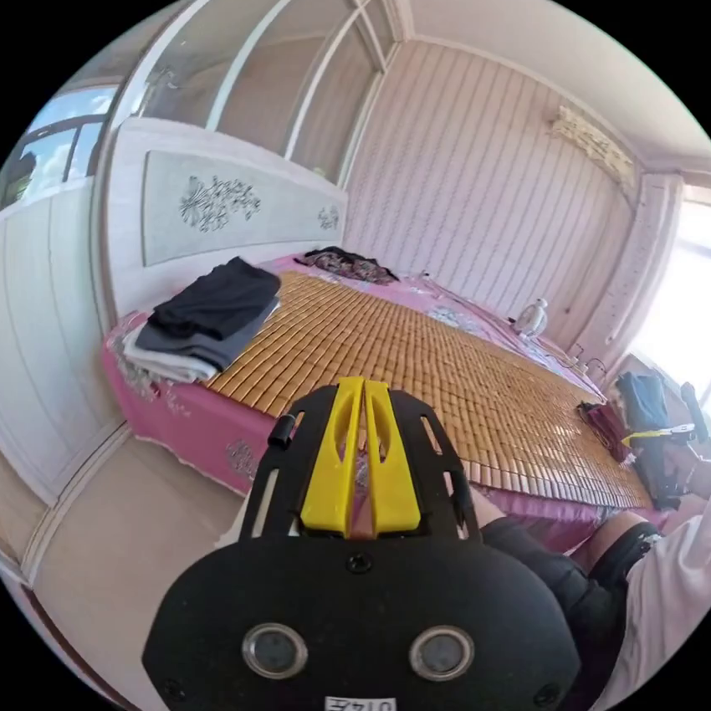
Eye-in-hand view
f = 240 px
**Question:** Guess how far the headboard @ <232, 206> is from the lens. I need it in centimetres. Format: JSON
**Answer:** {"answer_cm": 73.2}

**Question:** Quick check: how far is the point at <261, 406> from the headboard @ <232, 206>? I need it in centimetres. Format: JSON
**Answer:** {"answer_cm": 81.3}

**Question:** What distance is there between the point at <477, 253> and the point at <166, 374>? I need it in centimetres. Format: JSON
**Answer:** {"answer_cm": 225.5}

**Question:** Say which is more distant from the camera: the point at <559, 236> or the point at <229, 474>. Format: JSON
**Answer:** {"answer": "point at <559, 236>"}

